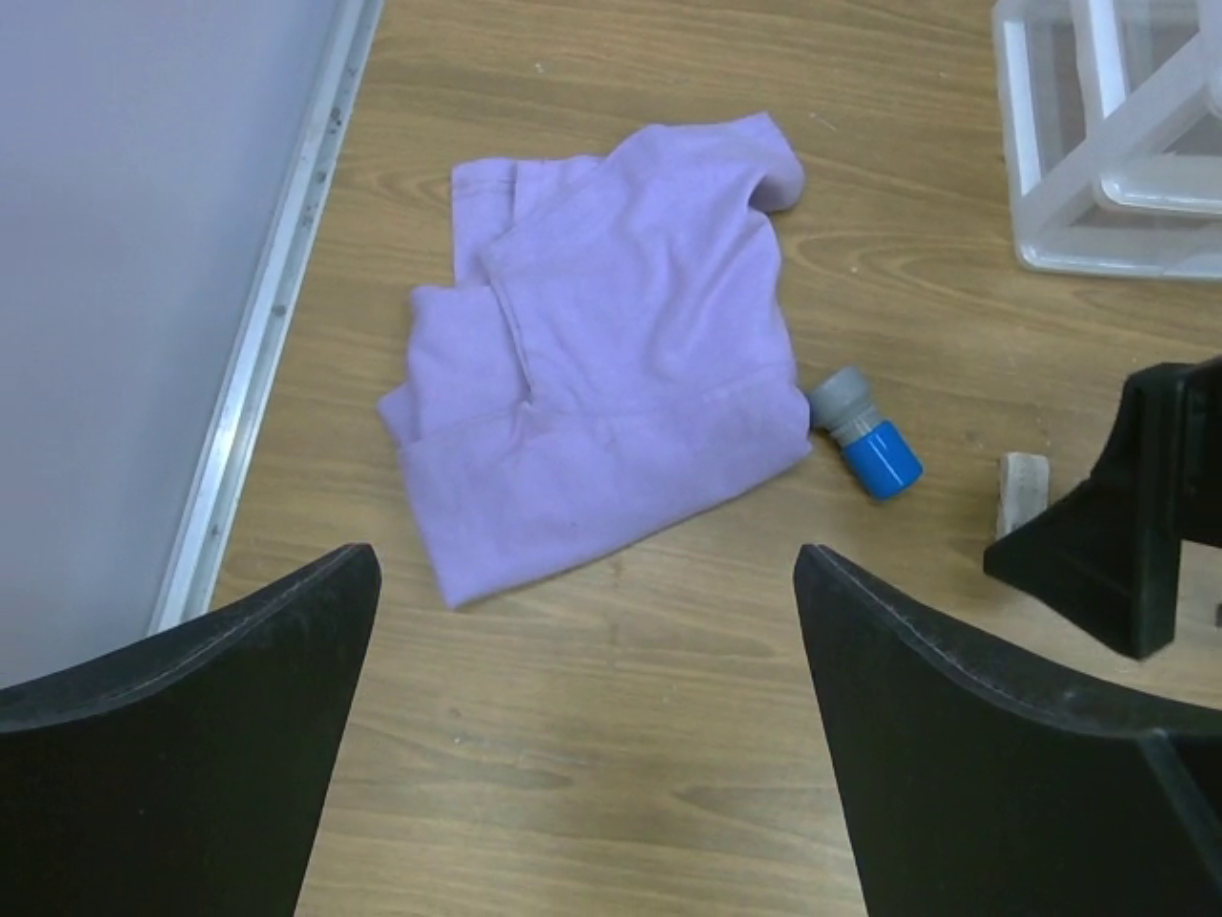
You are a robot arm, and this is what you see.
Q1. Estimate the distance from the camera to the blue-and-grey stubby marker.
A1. 14.0 inches

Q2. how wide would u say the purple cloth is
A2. 8.0 inches

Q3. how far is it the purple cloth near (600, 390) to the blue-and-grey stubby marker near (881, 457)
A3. 5.4 inches

